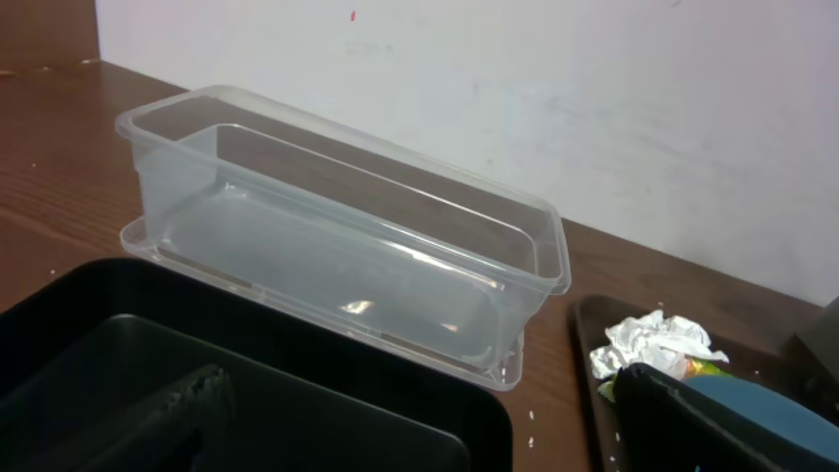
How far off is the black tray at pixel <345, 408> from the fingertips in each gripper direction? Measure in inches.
left: 1.9 / down: 5.7 / forward: 4.9
